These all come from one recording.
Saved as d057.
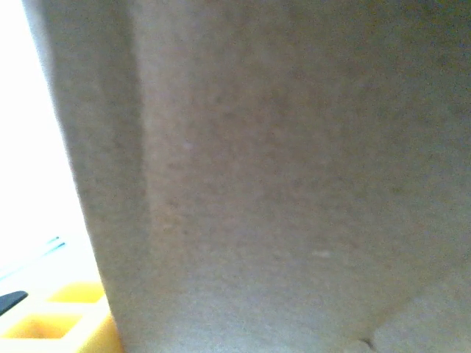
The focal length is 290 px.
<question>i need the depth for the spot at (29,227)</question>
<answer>About 0.642 meters.</answer>
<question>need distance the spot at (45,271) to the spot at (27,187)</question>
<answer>About 0.202 meters.</answer>
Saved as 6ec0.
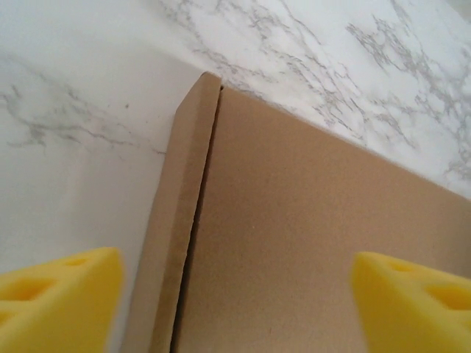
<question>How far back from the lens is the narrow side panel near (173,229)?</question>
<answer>About 0.114 meters.</answer>
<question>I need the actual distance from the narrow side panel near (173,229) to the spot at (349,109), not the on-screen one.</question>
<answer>About 0.207 meters.</answer>
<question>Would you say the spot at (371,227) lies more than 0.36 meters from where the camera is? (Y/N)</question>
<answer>N.</answer>
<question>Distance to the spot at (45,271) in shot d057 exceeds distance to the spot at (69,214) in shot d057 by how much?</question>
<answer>About 0.086 meters.</answer>
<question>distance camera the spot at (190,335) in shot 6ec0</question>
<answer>About 0.109 meters.</answer>
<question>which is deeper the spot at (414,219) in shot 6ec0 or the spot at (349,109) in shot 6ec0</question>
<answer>The spot at (349,109) in shot 6ec0.</answer>
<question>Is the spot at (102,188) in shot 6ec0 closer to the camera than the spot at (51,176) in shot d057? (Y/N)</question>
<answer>Y.</answer>
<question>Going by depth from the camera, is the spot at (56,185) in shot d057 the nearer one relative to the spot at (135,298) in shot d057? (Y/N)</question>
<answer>N.</answer>
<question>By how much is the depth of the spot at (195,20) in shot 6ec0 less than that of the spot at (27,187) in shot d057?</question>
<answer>0.401 meters.</answer>
